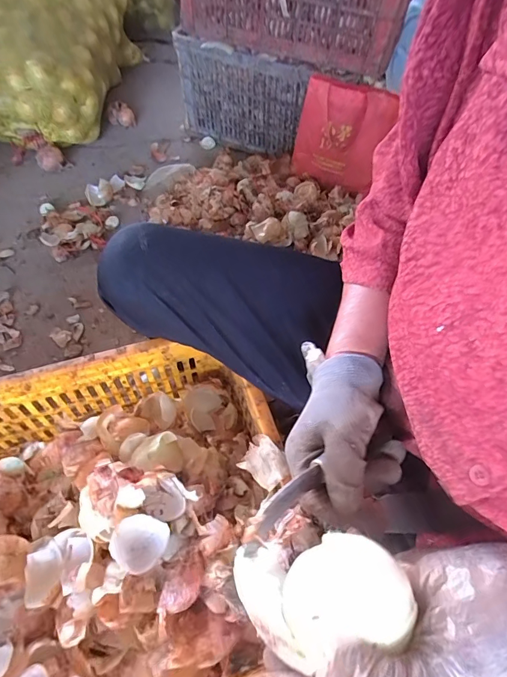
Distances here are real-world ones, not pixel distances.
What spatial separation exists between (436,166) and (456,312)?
91 millimetres

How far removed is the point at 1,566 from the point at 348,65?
1115 mm

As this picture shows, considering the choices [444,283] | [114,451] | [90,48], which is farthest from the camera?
[90,48]

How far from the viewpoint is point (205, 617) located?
0.354 m

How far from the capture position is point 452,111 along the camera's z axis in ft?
0.761

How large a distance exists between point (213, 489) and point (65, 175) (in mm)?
1170

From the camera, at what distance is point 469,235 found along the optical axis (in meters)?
0.226

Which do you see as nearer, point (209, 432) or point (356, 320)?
point (356, 320)

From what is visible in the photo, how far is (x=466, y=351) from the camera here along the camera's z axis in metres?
0.228

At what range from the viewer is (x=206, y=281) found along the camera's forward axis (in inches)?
16.50

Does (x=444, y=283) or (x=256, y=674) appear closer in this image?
(x=444, y=283)

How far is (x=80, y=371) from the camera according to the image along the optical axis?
0.461 metres

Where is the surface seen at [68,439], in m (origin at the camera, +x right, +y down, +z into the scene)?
(-0.236, 0.128, 0.507)

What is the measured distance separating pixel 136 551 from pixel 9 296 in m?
0.699

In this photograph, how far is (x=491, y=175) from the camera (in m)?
0.205

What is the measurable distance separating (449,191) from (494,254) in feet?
0.169

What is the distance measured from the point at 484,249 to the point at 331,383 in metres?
0.144

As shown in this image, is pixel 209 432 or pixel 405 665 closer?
pixel 405 665

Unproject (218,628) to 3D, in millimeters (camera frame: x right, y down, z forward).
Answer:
(-29, 245, 336)

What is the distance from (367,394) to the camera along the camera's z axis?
0.983ft

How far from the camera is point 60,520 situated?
1.370 feet

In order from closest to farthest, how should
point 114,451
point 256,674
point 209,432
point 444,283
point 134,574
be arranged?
point 444,283, point 256,674, point 134,574, point 114,451, point 209,432

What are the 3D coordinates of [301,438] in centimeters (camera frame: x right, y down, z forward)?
(3.7, 7.6, 30.2)
